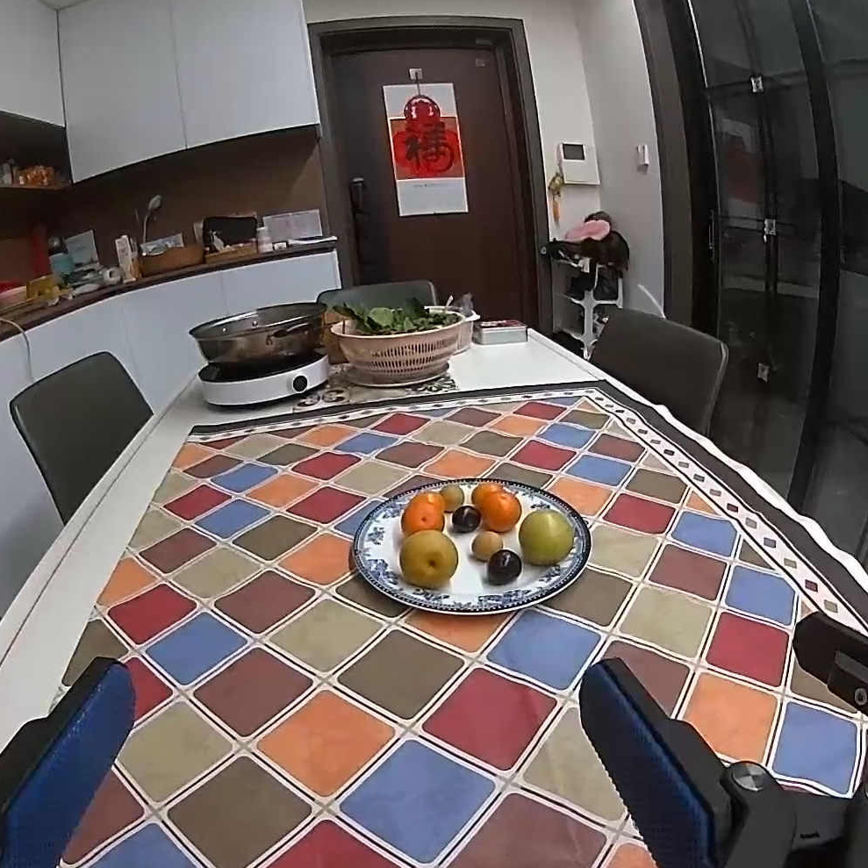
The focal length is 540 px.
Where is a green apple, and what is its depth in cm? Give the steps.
Position in the image: (546, 537)
Opposite edges: (547, 509), (547, 566)
Size in the image = 566 - 509 = 57 px
Actual size ≈ 4.8 cm
Depth = focal length · actual size / size in the image = 540 · 4.8 / 57 = 45.5 cm
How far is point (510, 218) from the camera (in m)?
2.223
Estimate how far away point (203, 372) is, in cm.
97.6
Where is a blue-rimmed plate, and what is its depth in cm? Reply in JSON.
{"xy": [575, 568], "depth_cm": 42.2}
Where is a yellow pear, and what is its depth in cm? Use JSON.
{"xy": [427, 559], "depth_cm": 42.5}
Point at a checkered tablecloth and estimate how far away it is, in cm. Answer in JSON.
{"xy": [417, 800], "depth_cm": 27.8}
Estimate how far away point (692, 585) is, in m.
0.396
